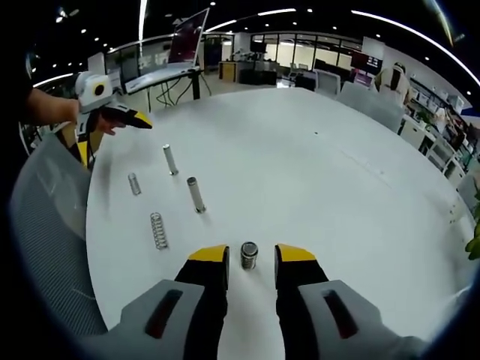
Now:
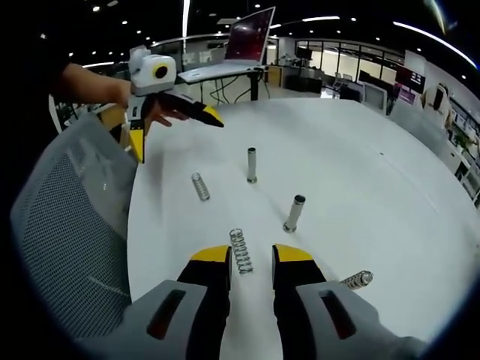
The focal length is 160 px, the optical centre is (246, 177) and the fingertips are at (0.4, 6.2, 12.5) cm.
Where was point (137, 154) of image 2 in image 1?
[83, 161]
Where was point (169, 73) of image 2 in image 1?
[105, 90]
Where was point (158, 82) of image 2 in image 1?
[98, 99]
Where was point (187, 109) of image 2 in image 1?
[123, 118]
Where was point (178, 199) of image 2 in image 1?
[119, 197]
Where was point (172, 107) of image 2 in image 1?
[113, 118]
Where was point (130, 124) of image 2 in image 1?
[78, 138]
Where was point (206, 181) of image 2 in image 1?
[139, 179]
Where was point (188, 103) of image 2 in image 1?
[123, 113]
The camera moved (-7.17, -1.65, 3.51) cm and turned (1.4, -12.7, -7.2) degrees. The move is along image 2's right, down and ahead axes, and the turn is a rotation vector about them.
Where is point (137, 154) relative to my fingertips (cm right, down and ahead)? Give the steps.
Match in image 1: (83, 161)
Lens distortion: too large to triangulate
Estimated depth: about 16.6 cm
Right of the camera: about -13.7 cm
Down from the camera: about -2.9 cm
Offset = (right, down, depth) - fingertips = (-13.7, -2.9, 16.6) - (0.4, 6.2, 12.5) = (-14.1, -9.1, 4.1) cm
Is that point where the fingertips would close? no
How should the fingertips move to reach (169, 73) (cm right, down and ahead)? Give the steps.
Match in image 1: (105, 90)
Lens distortion: too large to triangulate
Estimated depth: about 18.6 cm
Right of the camera: about -11.9 cm
Down from the camera: about -15.9 cm
Offset = (right, down, depth) - fingertips = (-11.9, -15.9, 18.6) - (0.4, 6.2, 12.5) = (-12.3, -22.1, 6.1) cm
Is that point where the fingertips would close? no
